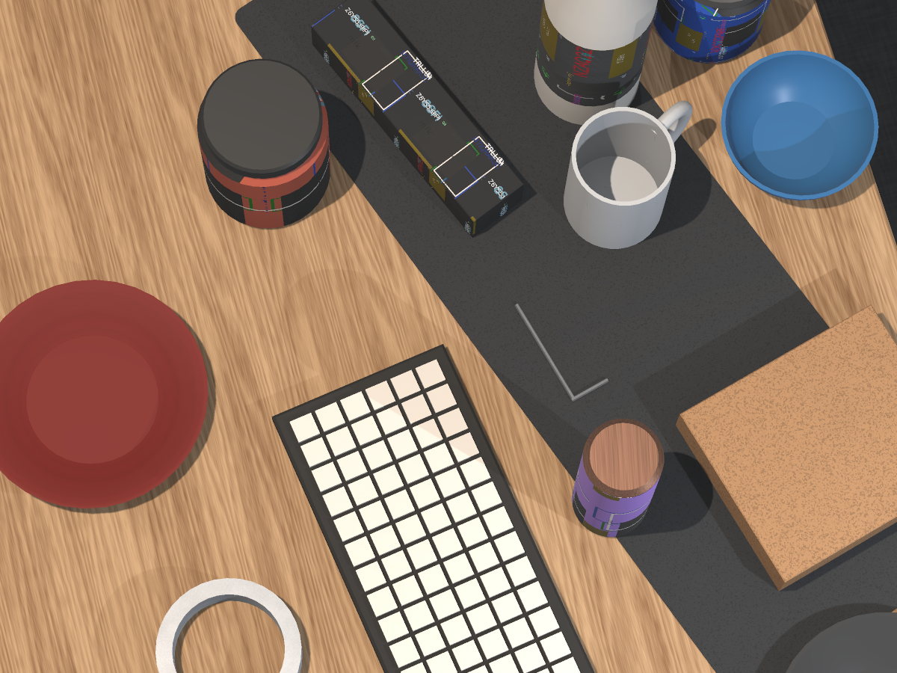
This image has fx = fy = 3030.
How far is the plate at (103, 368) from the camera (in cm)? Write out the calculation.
Real span ≈ 16.0 cm
Edges: (103, 280), (103, 506)
Span in pixels = 506 − 280 = 226 px
Distance = focal length × real span ÷ span in pixels = 3030 × 16.0 ÷ 226 = 214.5 cm
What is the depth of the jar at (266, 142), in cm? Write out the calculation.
Real span ≈ 8.7 cm
Edges: (200, 147), (328, 139)
Span in pixels = √((328 − 200)² + (147 − 139)²) = 128 px
Distance = focal length × real span ÷ span in pixels = 3030 × 8.7 ÷ 128 = 205.9 cm
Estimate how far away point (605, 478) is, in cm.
196.9
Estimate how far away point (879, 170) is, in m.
2.965
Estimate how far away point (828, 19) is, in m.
3.006
